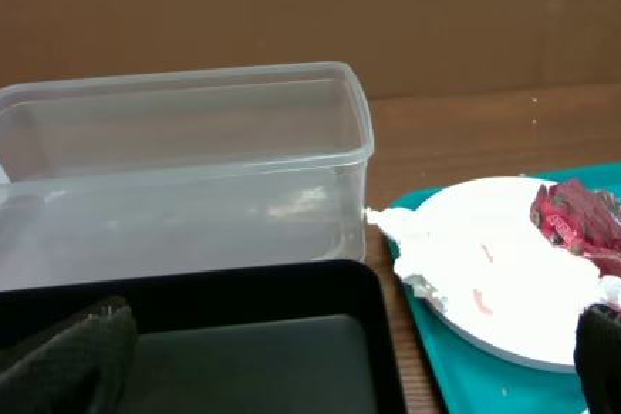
robot gripper, reach the teal tray @ column 485, row 384: which vertical image direction? Format: JSON
=> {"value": "down"}
Do your fingertips sit left of the teal tray @ column 485, row 384? Format: JSON
=> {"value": true}
Is the robot hand farther right than the plate @ column 478, row 212? Format: JSON
=> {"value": false}
To get to the teal tray @ column 485, row 384, which way along the depth axis does the plate @ column 478, row 212 move, closer to the camera or farther from it? Format: JSON
=> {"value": "closer"}
